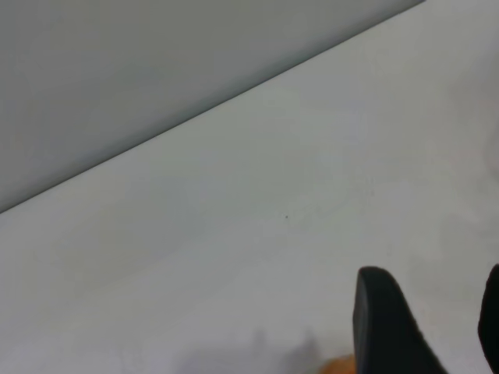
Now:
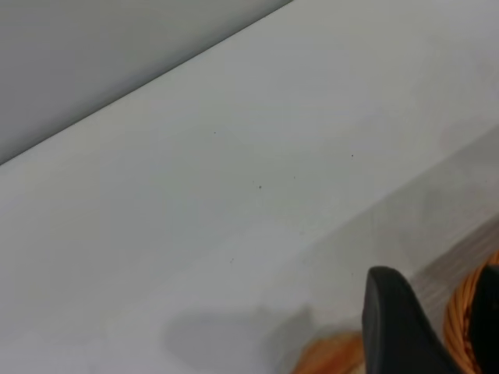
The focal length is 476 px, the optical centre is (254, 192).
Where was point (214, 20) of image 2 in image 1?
[251, 65]
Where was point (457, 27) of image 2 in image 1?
[475, 80]
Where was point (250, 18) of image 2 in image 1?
[284, 63]
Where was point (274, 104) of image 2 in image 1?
[302, 142]
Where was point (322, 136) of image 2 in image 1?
[345, 174]
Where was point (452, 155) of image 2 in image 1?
[467, 197]
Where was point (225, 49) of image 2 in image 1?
[261, 91]
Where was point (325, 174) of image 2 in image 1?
[347, 209]
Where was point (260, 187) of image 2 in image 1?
[286, 217]
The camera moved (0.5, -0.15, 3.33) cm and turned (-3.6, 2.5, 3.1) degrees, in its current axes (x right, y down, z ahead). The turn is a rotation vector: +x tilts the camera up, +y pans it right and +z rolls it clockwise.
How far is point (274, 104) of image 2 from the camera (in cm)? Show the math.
In image 1: (302, 142)
Lens distortion: small
Corrected for the turn = (302, 142) rotated by (3.6, -2.5, -3.1) degrees = (278, 110)
Parallax in y = 110 - 104 = 6 px, too small to triangulate
Estimated depth ≈ 37.7 cm
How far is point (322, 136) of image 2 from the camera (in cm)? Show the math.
In image 1: (345, 174)
Lens distortion: small
Corrected for the turn = (345, 174) rotated by (3.6, -2.5, -3.1) degrees = (322, 140)
Parallax in y = 140 - 136 = 4 px, too small to triangulate
Estimated depth ≈ 36.7 cm
